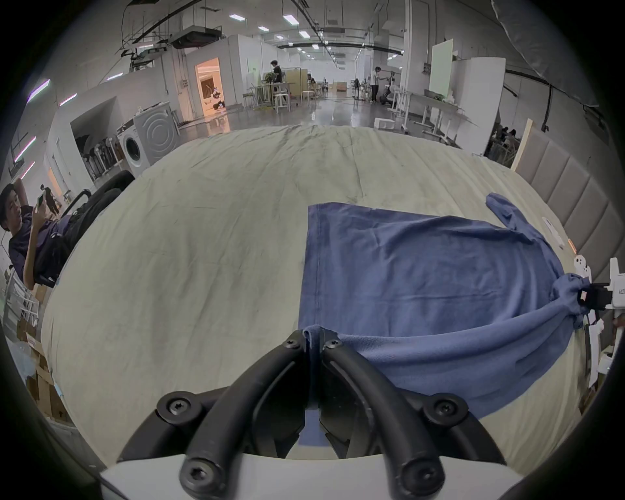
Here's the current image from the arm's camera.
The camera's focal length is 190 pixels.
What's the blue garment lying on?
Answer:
the pale green cover
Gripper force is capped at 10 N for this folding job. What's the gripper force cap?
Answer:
10 N
What's the as-the-crow-flies distance from the spot at (172, 268) to the shirt located at (422, 270), in meters?
Answer:
About 0.347 m.
Between the spot at (240, 304) and the spot at (263, 208), which is further from where the shot was taken?
Answer:
The spot at (263, 208) is more distant.
Compute the depth of the shirt located at (422, 270) in camera coordinates. (Unit: meters)
Answer:
Close to 0.210 m.
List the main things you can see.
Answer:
blue garment, green cover, black gripper, seated person, white front-load washer, padded panel
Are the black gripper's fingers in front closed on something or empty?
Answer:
closed on fabric
